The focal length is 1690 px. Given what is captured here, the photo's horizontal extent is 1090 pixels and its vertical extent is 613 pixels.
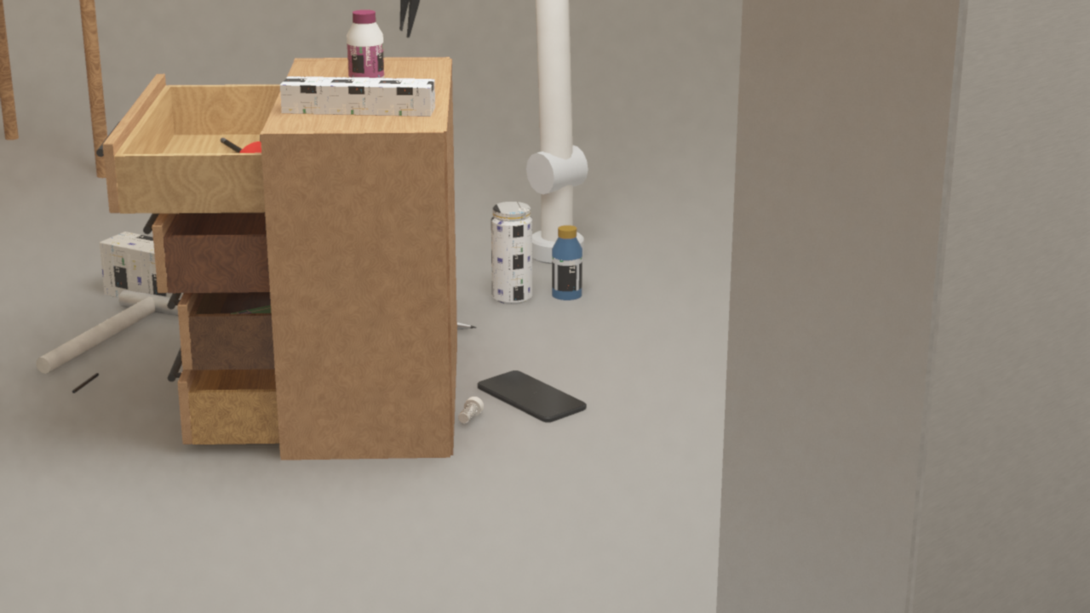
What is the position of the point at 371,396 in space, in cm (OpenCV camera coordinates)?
(-21.9, 11.3, 213.4)

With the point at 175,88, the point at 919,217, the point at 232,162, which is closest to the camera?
the point at 919,217

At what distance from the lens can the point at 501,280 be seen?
104.73 inches

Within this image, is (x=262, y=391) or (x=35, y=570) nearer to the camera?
(x=35, y=570)

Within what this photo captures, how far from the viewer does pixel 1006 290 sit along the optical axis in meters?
1.385

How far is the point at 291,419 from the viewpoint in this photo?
7.026 feet

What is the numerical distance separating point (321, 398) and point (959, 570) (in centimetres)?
93.6

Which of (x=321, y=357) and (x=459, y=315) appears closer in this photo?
(x=321, y=357)

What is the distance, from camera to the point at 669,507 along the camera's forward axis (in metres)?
2.045

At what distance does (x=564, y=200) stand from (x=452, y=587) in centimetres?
108.6

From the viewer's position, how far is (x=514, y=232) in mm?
2627

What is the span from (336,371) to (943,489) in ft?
3.064

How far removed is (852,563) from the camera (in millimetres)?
1446

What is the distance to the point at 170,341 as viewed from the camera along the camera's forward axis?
2.531 metres

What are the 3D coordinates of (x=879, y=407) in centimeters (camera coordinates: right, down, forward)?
(27.3, 8.2, 138.2)

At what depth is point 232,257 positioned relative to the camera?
2084mm

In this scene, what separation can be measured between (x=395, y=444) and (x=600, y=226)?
0.978 m
